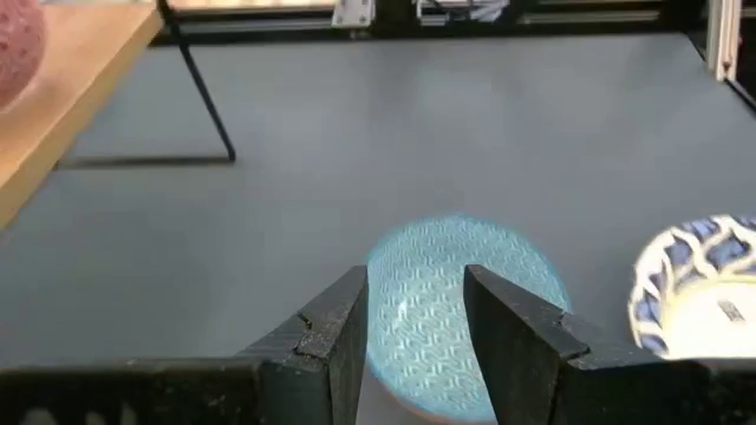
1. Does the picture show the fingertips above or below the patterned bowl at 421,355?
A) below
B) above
B
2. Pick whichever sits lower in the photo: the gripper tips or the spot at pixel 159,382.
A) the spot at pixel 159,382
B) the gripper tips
A
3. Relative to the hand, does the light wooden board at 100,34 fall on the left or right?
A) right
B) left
B
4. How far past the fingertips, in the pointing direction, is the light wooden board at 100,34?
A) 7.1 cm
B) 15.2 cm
B
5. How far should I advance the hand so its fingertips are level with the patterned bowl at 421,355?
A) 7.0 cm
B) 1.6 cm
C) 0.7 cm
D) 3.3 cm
A
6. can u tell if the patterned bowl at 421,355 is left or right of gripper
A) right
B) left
A
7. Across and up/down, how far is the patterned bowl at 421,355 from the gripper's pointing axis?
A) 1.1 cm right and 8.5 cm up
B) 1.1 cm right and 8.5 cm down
B
